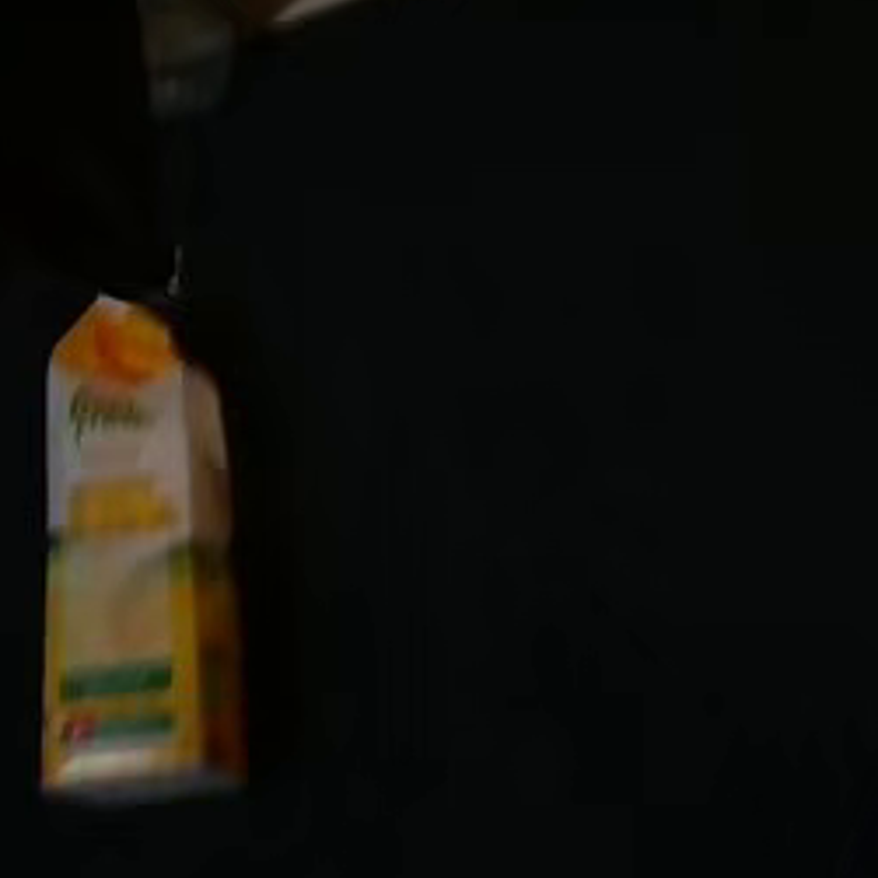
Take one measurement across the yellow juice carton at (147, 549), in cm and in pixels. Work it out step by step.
Real size ~ 7.1 cm
Edges: (50, 549), (225, 549)
Size in pixels = 225 - 50 = 175 px
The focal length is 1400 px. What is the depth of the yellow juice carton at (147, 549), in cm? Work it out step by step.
Distance = focal length * real size / size in pixels = 1400 * 7.1 / 175 = 56.8 cm
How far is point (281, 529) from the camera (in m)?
0.64
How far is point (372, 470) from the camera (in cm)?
64.9
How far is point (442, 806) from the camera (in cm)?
58.8
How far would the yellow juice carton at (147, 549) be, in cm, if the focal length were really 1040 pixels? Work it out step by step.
Distance = focal length * real size / size in pixels = 1040 * 7.1 / 175 = 42.2 cm
